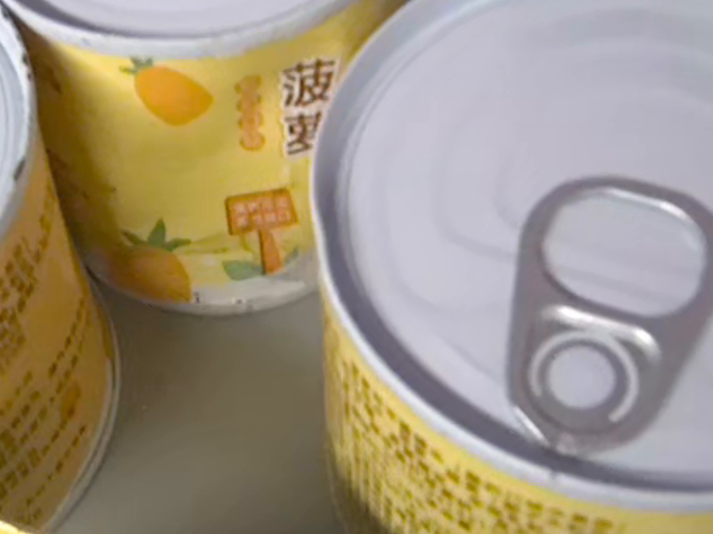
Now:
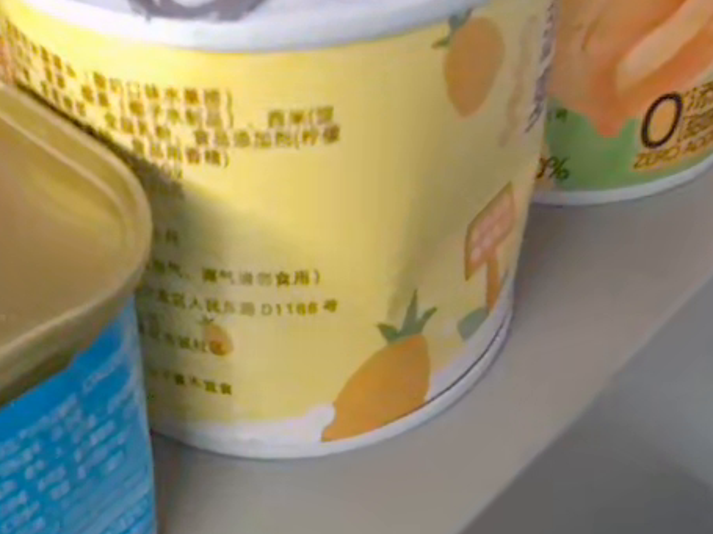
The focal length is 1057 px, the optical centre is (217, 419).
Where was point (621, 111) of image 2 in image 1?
out of view
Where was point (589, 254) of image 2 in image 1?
out of view
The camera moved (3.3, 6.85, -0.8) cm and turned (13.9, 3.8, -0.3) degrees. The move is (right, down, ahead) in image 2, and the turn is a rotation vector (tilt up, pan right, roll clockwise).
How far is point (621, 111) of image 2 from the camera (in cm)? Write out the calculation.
Match in image 1: out of view, so can't triangulate
Estimated depth ~ 17.2 cm
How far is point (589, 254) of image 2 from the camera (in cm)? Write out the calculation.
Match in image 1: out of view, so can't triangulate
Estimated depth ~ 17.6 cm
